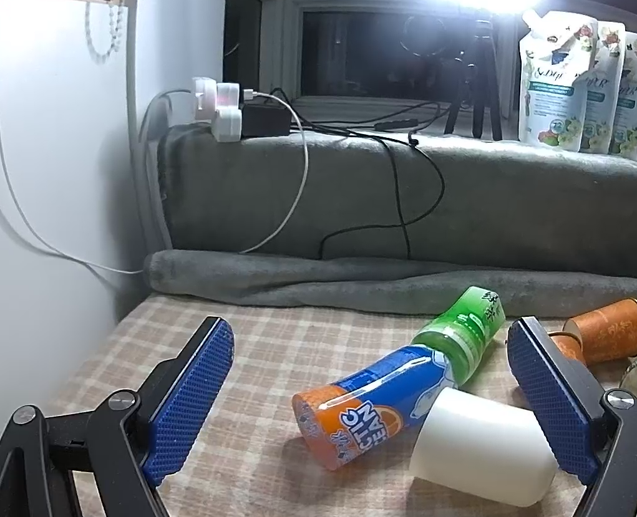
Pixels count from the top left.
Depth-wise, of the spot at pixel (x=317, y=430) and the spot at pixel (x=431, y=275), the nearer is the spot at pixel (x=317, y=430).
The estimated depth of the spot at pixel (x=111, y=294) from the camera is 49 centimeters.
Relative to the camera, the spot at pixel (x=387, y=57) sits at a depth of 109 centimeters.
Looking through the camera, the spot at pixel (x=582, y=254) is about 43 centimeters away.
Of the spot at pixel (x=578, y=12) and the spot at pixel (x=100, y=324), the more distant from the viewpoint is the spot at pixel (x=578, y=12).
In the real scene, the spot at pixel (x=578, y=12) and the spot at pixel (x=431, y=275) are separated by 112 centimeters, point to point.
